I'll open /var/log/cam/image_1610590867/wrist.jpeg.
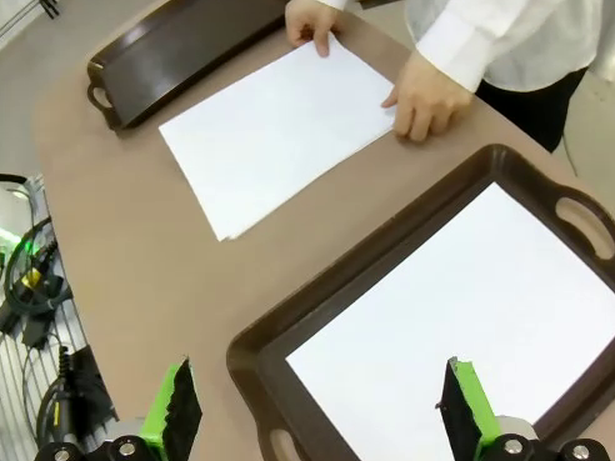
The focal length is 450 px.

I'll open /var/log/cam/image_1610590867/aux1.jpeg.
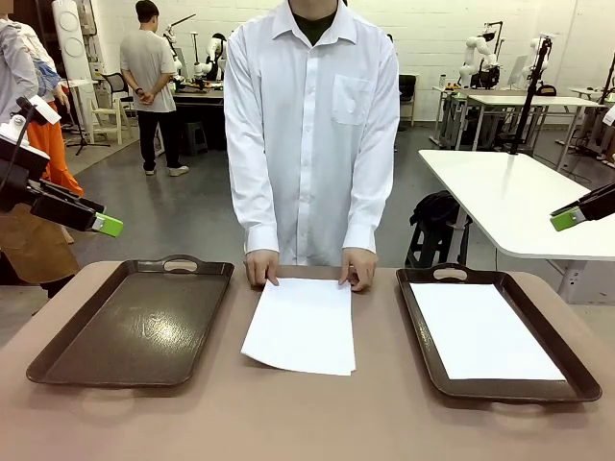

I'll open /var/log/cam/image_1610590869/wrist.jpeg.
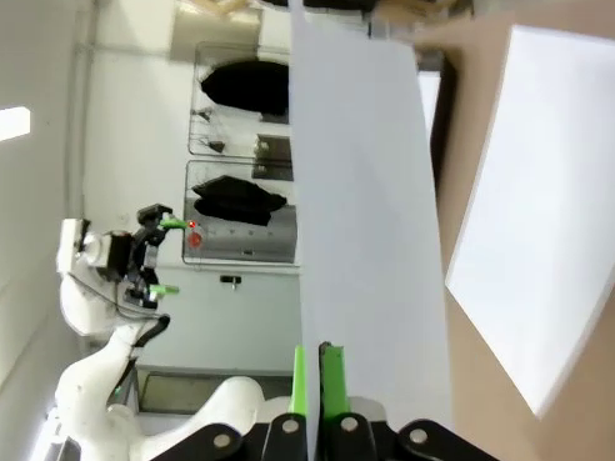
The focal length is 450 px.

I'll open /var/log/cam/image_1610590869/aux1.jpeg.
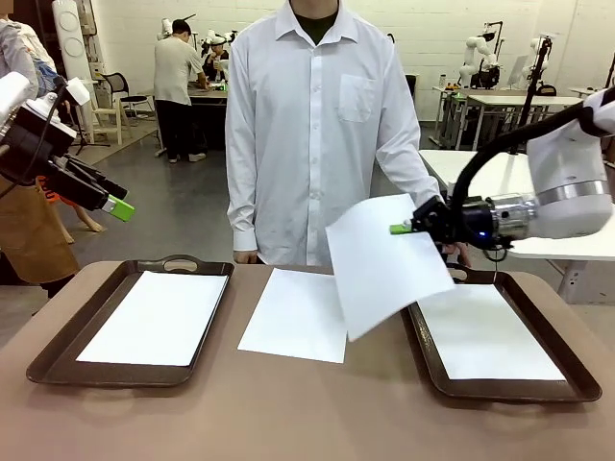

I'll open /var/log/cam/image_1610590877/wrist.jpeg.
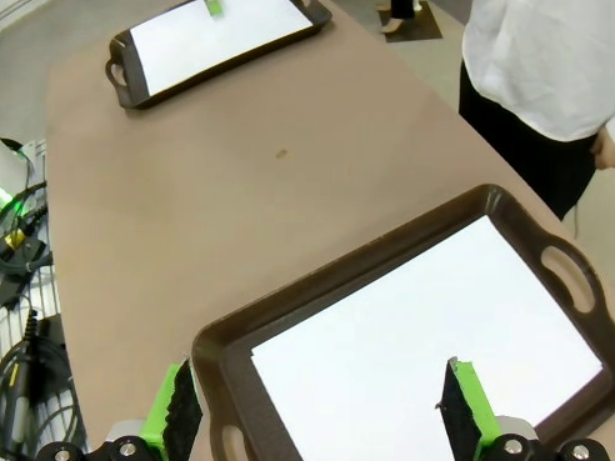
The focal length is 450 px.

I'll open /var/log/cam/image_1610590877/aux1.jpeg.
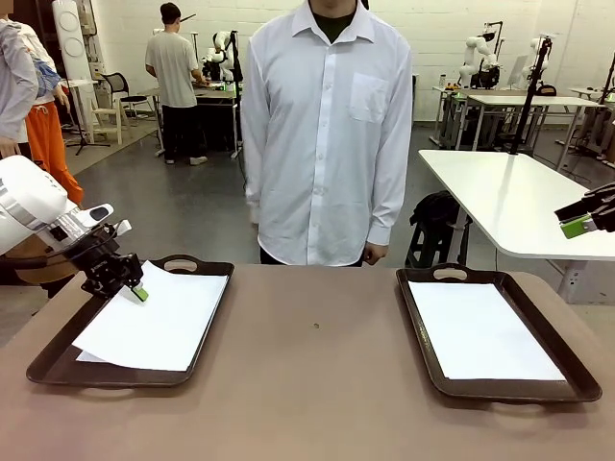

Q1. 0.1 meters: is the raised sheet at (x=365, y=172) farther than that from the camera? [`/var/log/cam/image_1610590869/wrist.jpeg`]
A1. yes

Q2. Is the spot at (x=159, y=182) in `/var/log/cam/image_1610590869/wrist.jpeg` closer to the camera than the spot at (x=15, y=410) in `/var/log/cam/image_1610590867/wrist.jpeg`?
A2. no

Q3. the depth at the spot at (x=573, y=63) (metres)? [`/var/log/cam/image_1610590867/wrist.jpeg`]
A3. 0.58 meters

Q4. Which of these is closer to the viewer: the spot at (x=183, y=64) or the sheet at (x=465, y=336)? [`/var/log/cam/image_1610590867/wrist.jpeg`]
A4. the sheet at (x=465, y=336)

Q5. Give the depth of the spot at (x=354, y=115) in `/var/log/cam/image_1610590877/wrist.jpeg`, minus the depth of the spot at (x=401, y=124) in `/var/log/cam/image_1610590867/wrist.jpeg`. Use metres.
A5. 0.10 meters

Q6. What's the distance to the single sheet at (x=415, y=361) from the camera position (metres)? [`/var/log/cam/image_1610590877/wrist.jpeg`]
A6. 0.42 meters

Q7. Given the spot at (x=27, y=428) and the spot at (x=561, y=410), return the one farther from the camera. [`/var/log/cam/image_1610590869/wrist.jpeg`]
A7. the spot at (x=27, y=428)

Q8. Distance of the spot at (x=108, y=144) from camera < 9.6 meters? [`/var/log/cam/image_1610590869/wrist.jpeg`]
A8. yes

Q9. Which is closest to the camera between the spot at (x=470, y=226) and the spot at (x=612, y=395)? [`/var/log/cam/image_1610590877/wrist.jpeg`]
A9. the spot at (x=612, y=395)

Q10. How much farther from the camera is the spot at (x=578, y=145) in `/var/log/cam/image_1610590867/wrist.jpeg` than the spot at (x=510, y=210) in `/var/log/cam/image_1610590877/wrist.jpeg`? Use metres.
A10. 0.86 meters

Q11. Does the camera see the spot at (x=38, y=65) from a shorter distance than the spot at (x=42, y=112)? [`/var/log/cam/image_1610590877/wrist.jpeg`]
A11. no

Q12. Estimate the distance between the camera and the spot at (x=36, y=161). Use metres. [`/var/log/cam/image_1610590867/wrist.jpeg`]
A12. 2.25 meters

